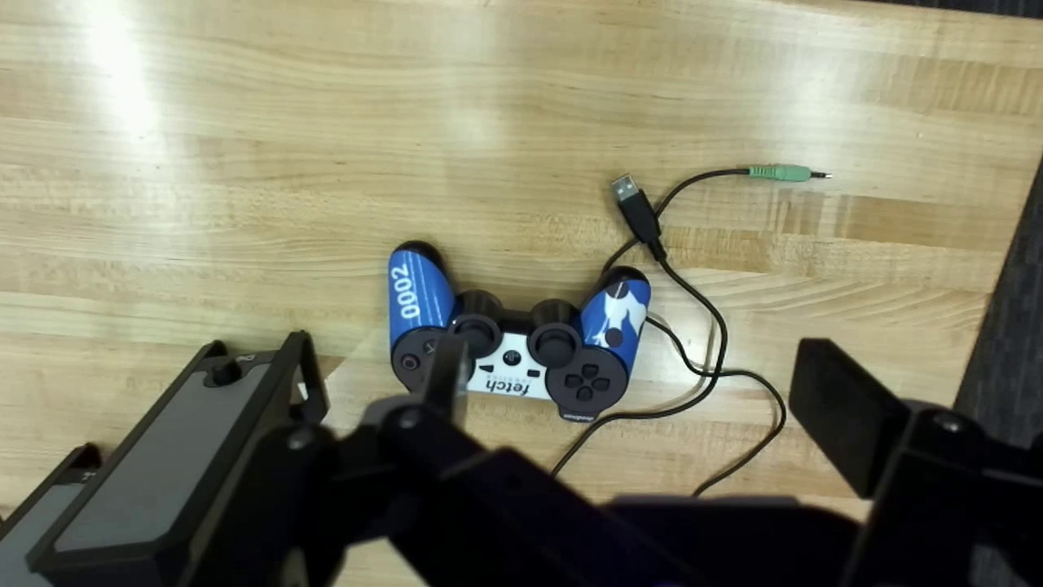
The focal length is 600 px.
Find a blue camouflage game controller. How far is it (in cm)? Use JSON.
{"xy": [552, 351], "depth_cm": 32.1}
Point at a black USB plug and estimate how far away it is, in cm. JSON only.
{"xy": [635, 206], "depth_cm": 34.3}
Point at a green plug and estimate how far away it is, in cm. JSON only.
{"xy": [772, 172], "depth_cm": 34.7}
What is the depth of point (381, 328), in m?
0.379
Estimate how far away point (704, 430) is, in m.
0.408
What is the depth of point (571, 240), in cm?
36.4
